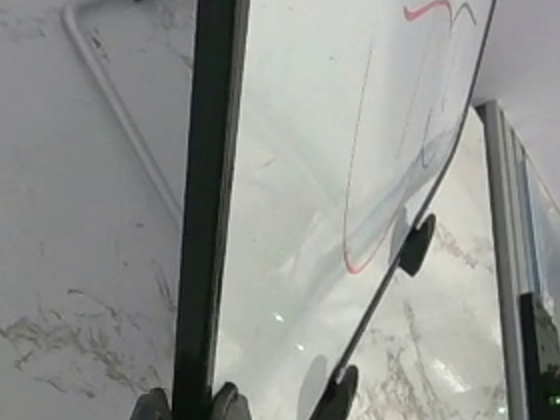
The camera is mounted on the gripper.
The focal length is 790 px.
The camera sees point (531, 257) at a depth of 28.6 inches.
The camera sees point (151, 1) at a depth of 12.1 inches.
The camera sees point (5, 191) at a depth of 8.3 inches.
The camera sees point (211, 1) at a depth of 4.2 inches.
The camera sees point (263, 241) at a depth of 5.8 inches.
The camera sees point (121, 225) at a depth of 9.8 inches.
